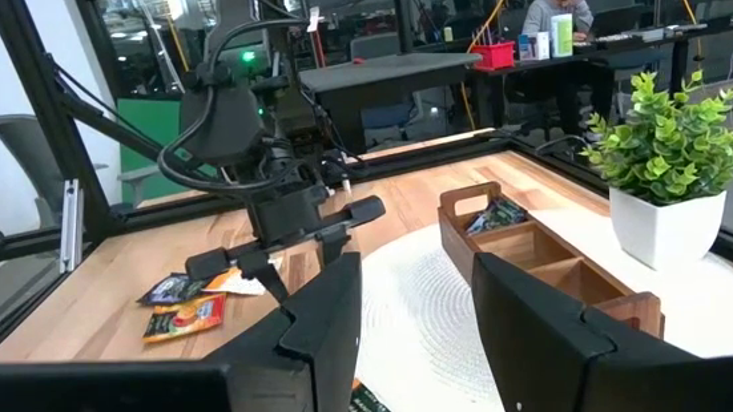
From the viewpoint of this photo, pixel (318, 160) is seven hundred fifty-four millimetres away.
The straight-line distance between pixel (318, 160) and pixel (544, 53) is one thousand nine hundred sixty-five millimetres.
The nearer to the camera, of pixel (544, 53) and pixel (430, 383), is pixel (430, 383).
